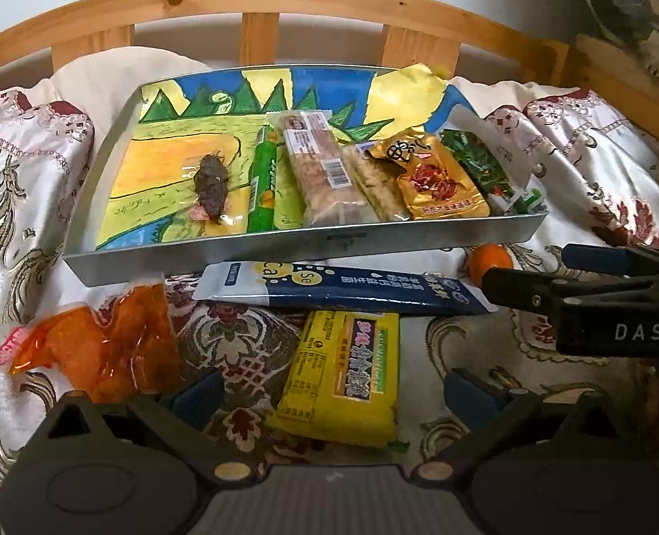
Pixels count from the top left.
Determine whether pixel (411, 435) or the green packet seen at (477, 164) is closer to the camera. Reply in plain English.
Pixel (411, 435) and the green packet seen at (477, 164) differ in depth, and the closer of them is pixel (411, 435).
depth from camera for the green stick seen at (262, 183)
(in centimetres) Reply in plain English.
From where the picture was taken, the green stick seen at (262, 183) is about 24.1 cm away.
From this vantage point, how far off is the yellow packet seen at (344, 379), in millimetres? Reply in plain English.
The range from the camera to the yellow packet seen at (344, 379) is 149 mm.
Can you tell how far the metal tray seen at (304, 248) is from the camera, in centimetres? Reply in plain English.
Relative to the camera, the metal tray seen at (304, 248) sits at a depth of 20.9 cm.
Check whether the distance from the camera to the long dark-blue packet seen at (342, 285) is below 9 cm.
Nope
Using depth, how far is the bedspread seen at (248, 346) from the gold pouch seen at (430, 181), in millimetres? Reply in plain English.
Going straight from the bedspread seen at (248, 346) to the gold pouch seen at (430, 181) covers 171 mm.
